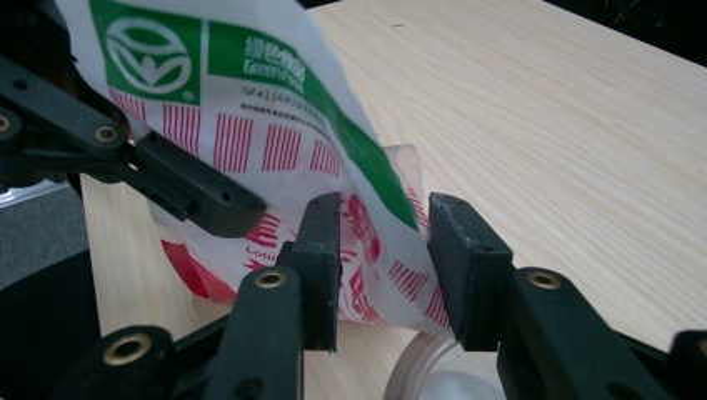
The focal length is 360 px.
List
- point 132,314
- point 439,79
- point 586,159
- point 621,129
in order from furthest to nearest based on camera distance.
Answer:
point 439,79
point 621,129
point 586,159
point 132,314

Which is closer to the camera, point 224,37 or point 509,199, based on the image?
point 224,37

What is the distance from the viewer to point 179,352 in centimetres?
6.2

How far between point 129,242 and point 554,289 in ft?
0.890

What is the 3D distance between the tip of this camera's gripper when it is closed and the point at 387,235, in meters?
0.008

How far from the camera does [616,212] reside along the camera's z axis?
263mm

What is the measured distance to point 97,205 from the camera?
278 millimetres

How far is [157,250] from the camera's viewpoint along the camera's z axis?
25.0 centimetres

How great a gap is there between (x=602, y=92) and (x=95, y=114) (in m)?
0.424

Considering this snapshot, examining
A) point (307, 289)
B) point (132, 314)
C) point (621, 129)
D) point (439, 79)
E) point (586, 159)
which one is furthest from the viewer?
point (439, 79)

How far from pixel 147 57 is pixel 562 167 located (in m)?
0.302

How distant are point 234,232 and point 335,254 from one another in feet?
0.184

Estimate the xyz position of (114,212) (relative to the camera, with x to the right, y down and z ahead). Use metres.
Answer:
(-0.181, 0.010, 0.273)

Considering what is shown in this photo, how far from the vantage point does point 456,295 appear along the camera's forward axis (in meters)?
0.081

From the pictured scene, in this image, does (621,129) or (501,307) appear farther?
(621,129)

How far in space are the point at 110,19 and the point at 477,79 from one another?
362mm

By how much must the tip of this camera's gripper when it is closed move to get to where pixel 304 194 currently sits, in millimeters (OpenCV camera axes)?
(-24, -8, 5)

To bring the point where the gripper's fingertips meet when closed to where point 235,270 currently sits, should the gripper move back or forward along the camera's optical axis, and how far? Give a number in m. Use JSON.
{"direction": "forward", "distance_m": 0.040}

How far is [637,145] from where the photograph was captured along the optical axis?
0.309 metres

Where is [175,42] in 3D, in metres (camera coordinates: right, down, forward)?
(-0.042, -0.038, 0.086)

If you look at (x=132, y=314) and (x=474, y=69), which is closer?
(x=132, y=314)

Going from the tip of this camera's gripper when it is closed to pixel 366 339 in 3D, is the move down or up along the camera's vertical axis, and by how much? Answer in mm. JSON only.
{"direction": "down", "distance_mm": 73}

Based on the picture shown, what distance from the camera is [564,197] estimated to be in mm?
273

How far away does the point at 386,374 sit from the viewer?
0.195 meters

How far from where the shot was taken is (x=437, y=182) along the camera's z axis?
286mm

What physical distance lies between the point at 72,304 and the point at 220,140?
34.4cm

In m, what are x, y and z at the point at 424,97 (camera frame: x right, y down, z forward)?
(0.071, -0.102, 0.360)
